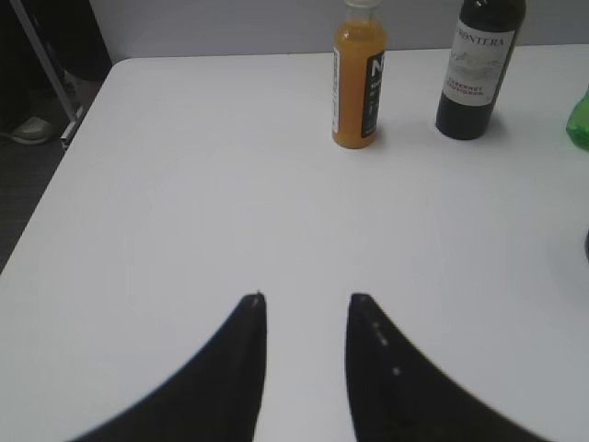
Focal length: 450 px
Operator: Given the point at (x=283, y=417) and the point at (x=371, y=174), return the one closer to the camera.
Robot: Between the point at (x=371, y=174) and the point at (x=283, y=417), the nearer to the camera turns out to be the point at (x=283, y=417).
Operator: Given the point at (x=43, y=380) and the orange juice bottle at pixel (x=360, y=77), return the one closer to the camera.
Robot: Between the orange juice bottle at pixel (x=360, y=77) and the point at (x=43, y=380), the nearer to the camera turns out to be the point at (x=43, y=380).
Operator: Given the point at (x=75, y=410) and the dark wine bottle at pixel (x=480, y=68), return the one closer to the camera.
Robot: Between the dark wine bottle at pixel (x=480, y=68) and the point at (x=75, y=410), the nearer to the camera turns out to be the point at (x=75, y=410).
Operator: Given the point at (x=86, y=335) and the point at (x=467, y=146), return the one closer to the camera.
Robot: Between the point at (x=467, y=146) and the point at (x=86, y=335), the nearer to the camera turns out to be the point at (x=86, y=335).
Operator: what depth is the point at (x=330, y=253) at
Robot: The image puts the point at (x=330, y=253) at a depth of 16.0 in.
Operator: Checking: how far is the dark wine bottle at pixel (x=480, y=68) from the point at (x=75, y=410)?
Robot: From the dark wine bottle at pixel (x=480, y=68) to the point at (x=75, y=410) it is 17.8 in.
